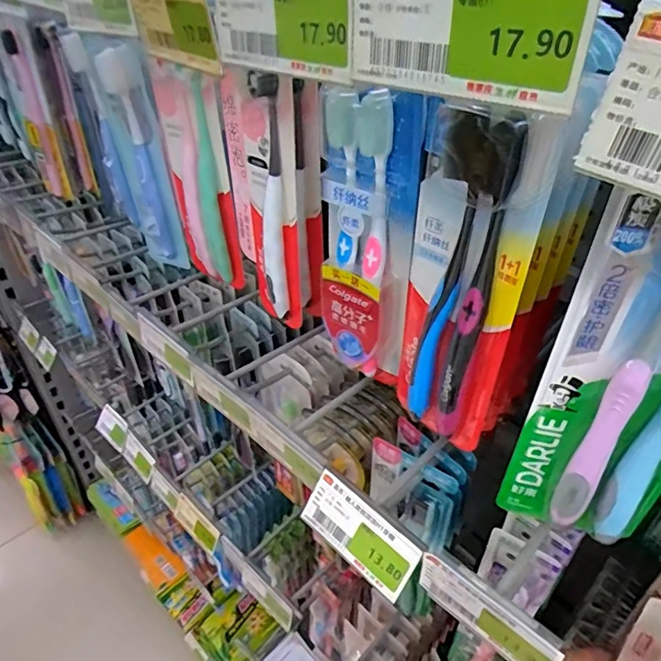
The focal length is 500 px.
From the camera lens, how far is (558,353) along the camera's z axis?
214mm

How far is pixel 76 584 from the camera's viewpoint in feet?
4.477

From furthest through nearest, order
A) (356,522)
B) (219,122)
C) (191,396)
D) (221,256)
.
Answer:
(191,396) > (221,256) > (219,122) > (356,522)

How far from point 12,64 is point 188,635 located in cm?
110.2

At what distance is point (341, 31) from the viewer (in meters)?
0.178

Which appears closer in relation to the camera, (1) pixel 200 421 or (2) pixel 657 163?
(2) pixel 657 163

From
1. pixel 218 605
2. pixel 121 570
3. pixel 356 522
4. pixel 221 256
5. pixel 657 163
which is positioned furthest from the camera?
pixel 121 570

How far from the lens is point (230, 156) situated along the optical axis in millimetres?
360

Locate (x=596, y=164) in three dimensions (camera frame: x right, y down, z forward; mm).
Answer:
(73, -46, 136)

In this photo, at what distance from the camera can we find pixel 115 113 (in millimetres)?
424

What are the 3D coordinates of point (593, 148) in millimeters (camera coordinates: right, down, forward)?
(71, -49, 135)

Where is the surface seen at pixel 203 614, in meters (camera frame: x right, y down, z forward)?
(-0.282, 0.631, 1.105)

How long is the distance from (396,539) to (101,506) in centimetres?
132.5

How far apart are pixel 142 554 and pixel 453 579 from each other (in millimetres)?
1208

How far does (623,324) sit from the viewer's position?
0.198 metres

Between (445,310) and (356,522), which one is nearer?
(445,310)

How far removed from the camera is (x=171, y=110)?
1.241 feet

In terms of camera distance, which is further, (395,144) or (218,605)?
(218,605)

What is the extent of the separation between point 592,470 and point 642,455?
0.022m

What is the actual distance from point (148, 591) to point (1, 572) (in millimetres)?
530

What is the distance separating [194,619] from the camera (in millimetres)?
1100

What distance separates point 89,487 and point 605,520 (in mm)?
1409

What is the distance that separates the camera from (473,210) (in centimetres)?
21.9
